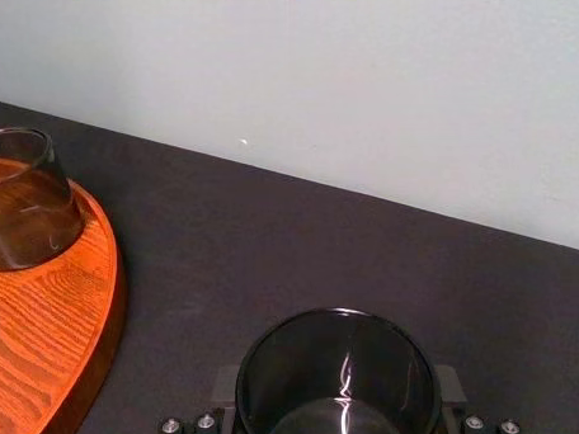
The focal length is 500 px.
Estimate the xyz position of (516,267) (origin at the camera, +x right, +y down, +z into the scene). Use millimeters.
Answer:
(136, 30, 290)

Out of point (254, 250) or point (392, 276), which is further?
point (254, 250)

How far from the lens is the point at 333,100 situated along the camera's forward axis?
1.115 feet

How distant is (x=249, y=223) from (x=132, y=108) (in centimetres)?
17.8

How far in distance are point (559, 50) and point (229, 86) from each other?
222 millimetres

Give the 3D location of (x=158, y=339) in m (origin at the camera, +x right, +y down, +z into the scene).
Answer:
(-0.068, 0.064, 0.263)

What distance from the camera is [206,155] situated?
1.377ft

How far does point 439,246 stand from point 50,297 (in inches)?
9.11

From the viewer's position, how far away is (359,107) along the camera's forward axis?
0.332 m

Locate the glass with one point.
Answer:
(338, 397)

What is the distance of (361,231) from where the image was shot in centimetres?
32.5

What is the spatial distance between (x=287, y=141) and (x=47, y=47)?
240mm

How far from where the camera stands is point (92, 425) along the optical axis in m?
0.225

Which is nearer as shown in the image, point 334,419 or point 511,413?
point 334,419

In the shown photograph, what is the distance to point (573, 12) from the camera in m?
0.243

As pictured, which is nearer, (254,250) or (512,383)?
(512,383)

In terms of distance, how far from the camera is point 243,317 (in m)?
0.271

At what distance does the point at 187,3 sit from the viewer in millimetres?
354
